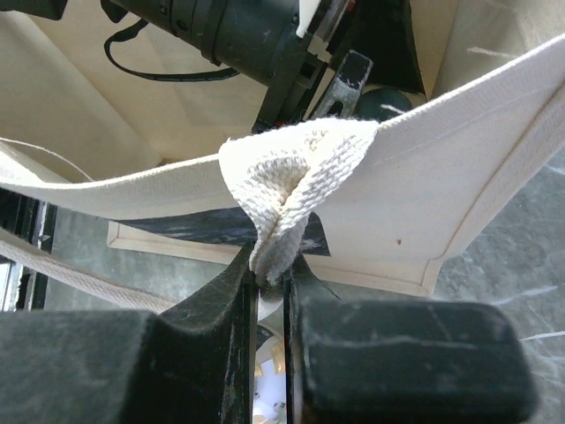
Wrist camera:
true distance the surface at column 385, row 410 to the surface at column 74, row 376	2.6 cm
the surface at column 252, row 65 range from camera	17.2 cm
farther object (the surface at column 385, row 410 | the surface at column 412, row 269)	The surface at column 412, row 269
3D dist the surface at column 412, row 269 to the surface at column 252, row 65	25.7 cm
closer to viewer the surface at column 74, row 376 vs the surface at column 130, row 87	The surface at column 74, row 376
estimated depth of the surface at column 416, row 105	22.6 cm
